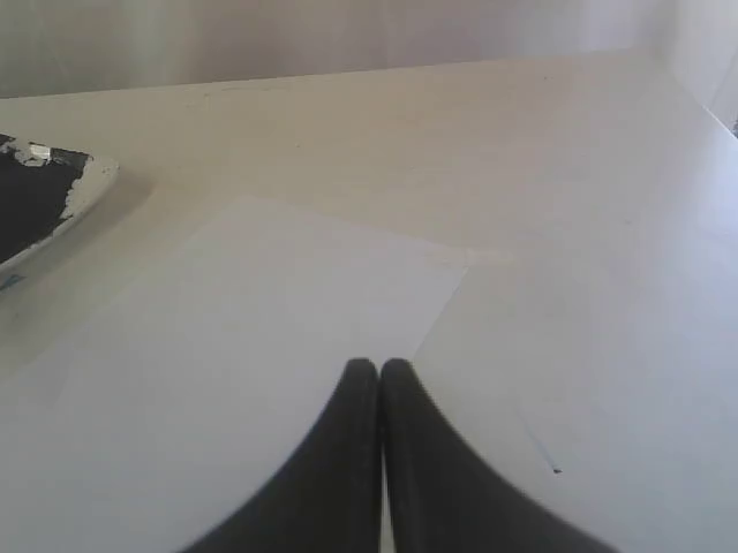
Along the optical axis, point 57,353 is offset behind point 352,461 by 27.8 centimetres.
The camera is separated from point 707,23 by 71.0 centimetres.
Of the two, point 610,50 and point 224,174, the one nearest the camera is point 224,174.
As the crow flies, point 610,50 to point 707,23 is 11.9 centimetres.
The distance between the lens and point 37,149 is 56.7 centimetres.
Along the camera's viewing axis, point 23,466 is 29.4 centimetres out.
